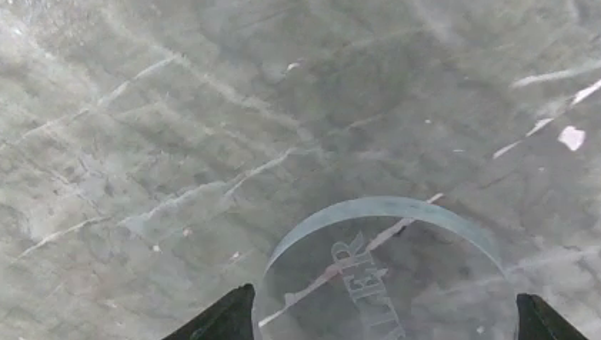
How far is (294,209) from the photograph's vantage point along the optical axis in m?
0.162

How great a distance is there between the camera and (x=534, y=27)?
0.471 feet

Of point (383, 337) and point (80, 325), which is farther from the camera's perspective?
point (80, 325)

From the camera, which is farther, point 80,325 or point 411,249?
point 80,325

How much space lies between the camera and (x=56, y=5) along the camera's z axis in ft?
0.469

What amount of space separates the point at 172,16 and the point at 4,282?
8.1 cm

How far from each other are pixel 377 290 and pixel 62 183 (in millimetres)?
79

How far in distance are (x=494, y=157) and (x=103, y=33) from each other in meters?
0.096

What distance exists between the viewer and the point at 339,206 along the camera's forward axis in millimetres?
156

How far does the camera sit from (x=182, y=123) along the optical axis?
0.502 feet

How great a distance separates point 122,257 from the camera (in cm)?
16.6

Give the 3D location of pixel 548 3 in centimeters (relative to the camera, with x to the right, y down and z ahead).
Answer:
(5.8, -3.9, 14.2)

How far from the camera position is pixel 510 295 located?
0.481ft

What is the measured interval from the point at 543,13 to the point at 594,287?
84 millimetres

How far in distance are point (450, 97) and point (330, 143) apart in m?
0.032

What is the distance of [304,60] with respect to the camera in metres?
0.147

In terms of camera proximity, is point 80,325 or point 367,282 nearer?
point 367,282

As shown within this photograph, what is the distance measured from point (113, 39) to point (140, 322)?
0.245ft

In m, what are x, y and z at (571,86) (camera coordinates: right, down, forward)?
(0.068, -0.021, 0.149)

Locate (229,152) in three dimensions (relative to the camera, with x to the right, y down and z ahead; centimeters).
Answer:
(-1.6, -0.4, 15.6)

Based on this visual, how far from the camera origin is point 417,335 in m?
0.150
